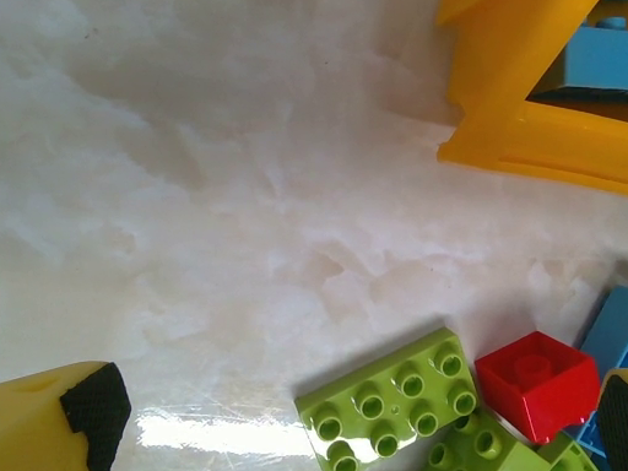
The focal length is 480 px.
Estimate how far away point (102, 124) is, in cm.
14.8
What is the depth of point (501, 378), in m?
0.175
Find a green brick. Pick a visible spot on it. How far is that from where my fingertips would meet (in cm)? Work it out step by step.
Where the fingertips would meet: pixel (360, 389), depth ≈ 9.4 cm
Green brick: pixel (393, 402), depth ≈ 17.2 cm
Ahead = object depth − fingertip depth = 17.2 − 9.4 = 7.8 cm
Right of the fingertips ≈ 1.2 cm
Down from the fingertips ≈ 3.3 cm
Distance = √(ahead² + right² + down²) = √(7.8² + 1.2² + 3.3²) = 8.6 cm
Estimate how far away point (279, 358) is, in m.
0.169
